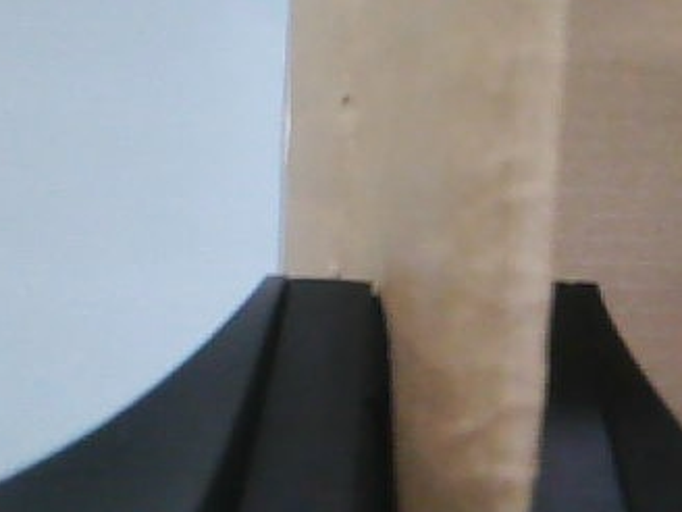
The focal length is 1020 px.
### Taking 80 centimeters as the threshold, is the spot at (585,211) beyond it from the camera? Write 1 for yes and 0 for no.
0

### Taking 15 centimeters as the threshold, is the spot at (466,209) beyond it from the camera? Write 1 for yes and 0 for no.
0

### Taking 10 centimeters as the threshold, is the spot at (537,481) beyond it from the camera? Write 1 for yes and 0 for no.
0

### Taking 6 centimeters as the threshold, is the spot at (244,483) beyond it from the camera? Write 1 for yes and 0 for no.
1

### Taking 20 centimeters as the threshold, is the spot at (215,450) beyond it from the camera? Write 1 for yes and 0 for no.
0

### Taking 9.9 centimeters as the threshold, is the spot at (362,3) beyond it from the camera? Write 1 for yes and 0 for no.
1

